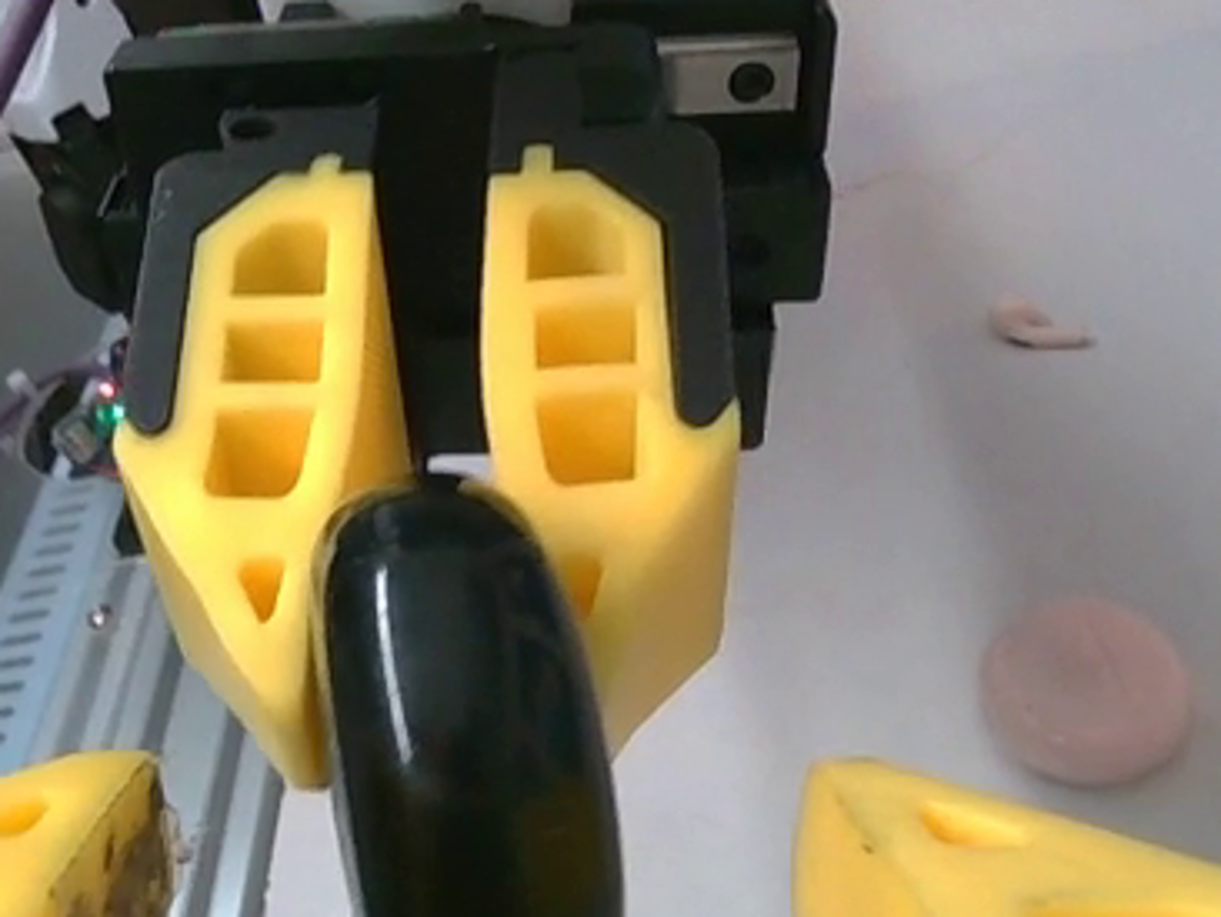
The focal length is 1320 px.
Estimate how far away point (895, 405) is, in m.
0.443
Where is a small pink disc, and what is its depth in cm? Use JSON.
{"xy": [1082, 681], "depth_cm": 32.4}
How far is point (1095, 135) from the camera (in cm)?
52.3
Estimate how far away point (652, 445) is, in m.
0.128
